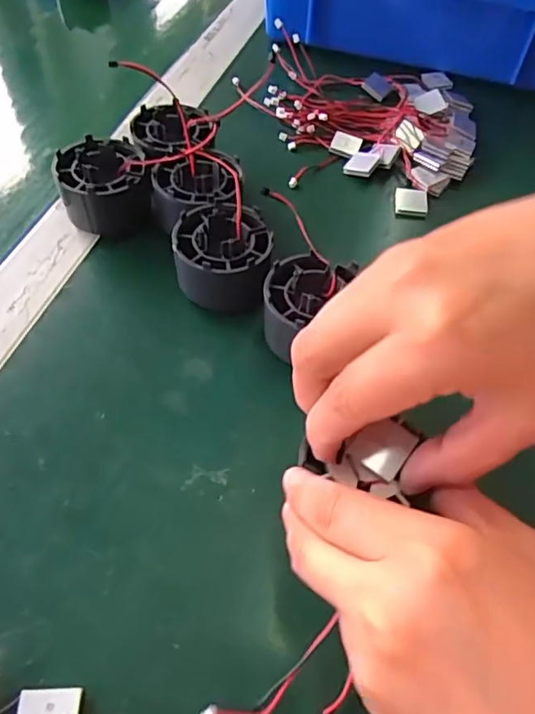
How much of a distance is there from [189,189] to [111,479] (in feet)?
0.544

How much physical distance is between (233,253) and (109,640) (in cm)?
18.1

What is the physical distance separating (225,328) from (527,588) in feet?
0.634

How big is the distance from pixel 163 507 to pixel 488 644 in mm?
146

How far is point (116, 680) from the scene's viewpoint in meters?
0.203

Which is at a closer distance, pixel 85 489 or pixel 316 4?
pixel 85 489

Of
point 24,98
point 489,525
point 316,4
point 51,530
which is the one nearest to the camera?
point 489,525

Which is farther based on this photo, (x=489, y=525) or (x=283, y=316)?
(x=283, y=316)

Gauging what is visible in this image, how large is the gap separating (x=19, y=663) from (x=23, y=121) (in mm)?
920

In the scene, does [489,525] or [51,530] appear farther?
[51,530]

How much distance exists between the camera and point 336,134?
15.69 inches

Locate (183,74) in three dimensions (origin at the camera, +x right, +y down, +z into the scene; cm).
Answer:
(-6.9, -23.3, 45.7)

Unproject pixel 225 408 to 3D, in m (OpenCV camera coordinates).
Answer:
(-0.020, 0.025, 0.271)

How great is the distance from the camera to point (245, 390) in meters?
0.276

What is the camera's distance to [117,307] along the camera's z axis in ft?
1.012

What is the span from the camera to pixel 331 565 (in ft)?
0.551

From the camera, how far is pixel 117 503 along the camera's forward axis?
9.47 inches

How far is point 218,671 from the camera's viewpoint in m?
0.204

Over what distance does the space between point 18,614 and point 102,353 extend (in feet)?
0.414

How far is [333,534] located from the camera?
0.564 feet

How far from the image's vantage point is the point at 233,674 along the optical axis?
0.668ft

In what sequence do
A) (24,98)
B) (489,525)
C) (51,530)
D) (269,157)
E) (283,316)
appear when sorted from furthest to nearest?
1. (24,98)
2. (269,157)
3. (283,316)
4. (51,530)
5. (489,525)

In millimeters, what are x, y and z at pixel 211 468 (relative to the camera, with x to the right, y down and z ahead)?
(-26, 51, 253)
